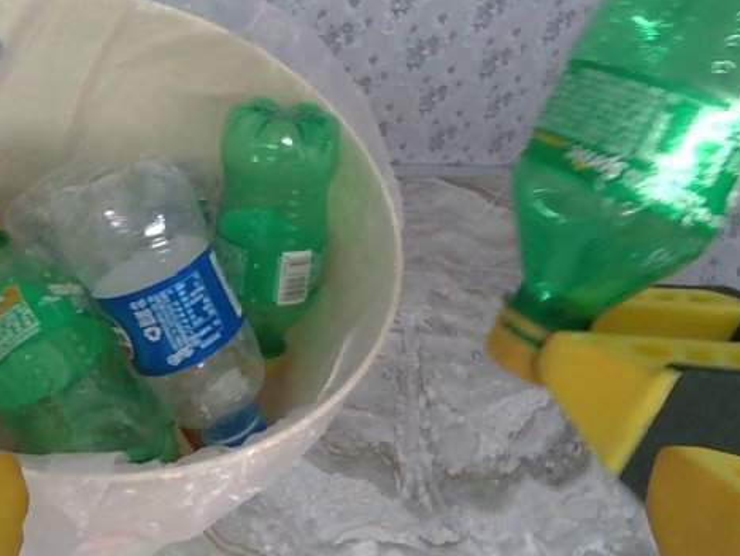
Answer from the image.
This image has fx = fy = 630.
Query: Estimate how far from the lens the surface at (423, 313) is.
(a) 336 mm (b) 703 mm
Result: b
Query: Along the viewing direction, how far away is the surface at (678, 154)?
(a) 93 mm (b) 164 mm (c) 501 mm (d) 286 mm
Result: b
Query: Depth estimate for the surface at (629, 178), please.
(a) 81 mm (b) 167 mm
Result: b
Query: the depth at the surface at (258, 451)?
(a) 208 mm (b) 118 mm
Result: a
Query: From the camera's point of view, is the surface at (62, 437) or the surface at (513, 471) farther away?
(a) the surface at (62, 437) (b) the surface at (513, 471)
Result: b
